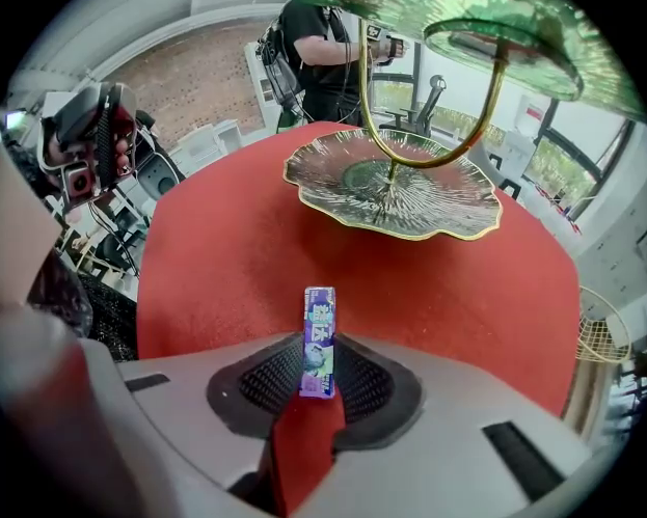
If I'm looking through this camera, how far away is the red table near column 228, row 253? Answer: 0.172 meters
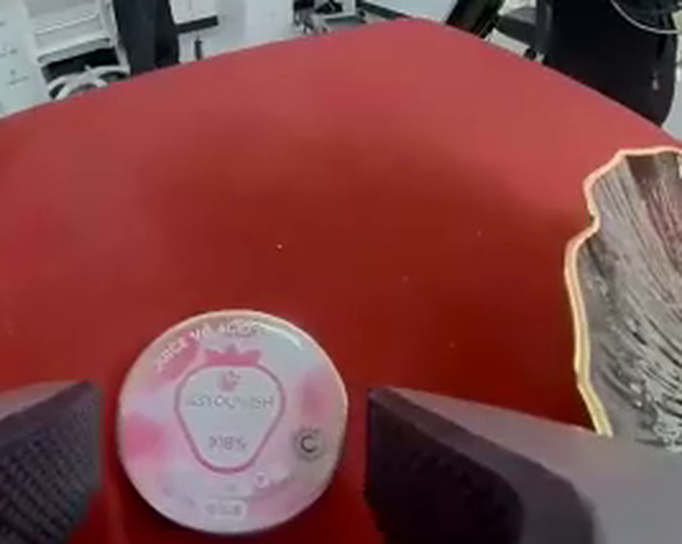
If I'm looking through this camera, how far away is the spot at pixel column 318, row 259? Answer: 0.182 meters
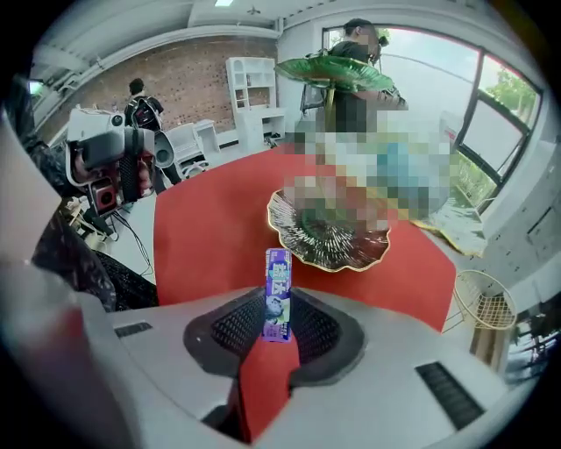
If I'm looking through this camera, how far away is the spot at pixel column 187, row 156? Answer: 1.741 meters
